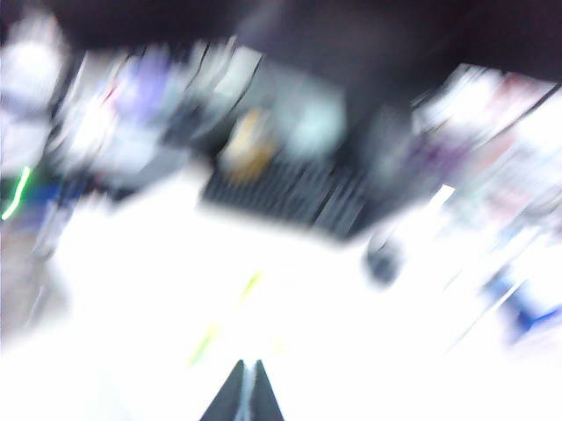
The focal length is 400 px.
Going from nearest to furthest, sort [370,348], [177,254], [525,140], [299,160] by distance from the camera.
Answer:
1. [370,348]
2. [525,140]
3. [177,254]
4. [299,160]

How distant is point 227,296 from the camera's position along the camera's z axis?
2.098ft

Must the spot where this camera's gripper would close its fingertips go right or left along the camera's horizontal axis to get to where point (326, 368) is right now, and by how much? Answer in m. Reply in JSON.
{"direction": "right", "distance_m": 0.060}

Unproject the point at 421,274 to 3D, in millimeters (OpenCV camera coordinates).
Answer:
(205, 99, 604)

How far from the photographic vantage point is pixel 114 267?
2.460 feet

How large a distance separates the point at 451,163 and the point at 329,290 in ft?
1.040

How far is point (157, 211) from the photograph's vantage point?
0.872m

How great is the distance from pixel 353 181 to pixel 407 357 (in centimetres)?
35.0

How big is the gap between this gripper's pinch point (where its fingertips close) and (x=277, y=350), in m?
0.477

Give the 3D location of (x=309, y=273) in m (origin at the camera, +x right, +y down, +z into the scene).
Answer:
(0.038, 0.104, 0.647)

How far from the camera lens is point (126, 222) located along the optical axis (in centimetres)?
86.2

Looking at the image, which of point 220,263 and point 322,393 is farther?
point 220,263

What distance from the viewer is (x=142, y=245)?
0.787 m

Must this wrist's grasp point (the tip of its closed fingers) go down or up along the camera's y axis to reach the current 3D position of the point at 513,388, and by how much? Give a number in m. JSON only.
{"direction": "down", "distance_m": 0.166}

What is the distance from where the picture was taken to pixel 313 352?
53.4cm

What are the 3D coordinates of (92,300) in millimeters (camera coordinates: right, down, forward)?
(-333, 157, 690)

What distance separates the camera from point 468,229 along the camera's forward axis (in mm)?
657

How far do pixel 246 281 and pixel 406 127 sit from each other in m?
0.388

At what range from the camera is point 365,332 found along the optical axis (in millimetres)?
543

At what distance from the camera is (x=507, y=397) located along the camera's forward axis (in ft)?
1.464

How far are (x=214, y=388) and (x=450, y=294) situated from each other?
346mm

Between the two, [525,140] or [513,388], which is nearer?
[513,388]

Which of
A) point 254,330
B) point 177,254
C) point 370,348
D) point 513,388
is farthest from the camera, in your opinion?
point 177,254

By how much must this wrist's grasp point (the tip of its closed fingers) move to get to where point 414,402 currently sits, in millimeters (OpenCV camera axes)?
(156, 185, 366)

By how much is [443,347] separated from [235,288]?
31.9cm

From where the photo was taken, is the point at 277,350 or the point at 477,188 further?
the point at 477,188

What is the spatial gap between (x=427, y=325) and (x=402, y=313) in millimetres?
36
